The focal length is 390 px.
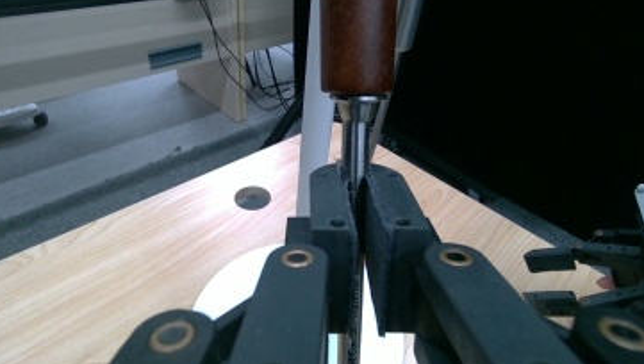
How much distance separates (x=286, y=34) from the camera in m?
1.69

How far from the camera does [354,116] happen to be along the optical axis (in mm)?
98

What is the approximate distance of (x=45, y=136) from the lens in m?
1.54

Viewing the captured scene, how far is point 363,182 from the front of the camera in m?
0.10

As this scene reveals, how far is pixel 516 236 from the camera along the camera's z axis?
0.52 m

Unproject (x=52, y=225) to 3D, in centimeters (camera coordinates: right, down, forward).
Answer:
(-86.8, 14.1, 121.9)

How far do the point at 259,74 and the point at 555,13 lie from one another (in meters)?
1.22

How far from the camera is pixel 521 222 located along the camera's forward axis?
1.50 meters

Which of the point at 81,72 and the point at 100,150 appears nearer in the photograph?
the point at 81,72

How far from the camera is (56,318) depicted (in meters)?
0.37

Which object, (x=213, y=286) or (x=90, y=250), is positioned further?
(x=90, y=250)

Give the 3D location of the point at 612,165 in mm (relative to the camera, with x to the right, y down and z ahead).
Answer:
(753, -44, 1014)

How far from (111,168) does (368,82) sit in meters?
1.56

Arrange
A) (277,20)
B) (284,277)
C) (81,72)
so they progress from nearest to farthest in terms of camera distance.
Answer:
(284,277), (81,72), (277,20)

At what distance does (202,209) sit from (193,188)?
0.05m

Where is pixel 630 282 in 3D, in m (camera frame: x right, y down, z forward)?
(0.266, 0.087, 0.339)

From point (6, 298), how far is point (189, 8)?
1221 millimetres

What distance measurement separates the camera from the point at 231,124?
5.718 feet

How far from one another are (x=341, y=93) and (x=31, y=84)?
1.40m

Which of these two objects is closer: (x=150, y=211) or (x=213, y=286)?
(x=213, y=286)

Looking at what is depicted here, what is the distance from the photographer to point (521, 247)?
0.51 metres

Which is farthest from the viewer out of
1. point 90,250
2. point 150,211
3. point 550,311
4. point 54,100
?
point 54,100

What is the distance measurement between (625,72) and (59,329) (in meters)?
1.16
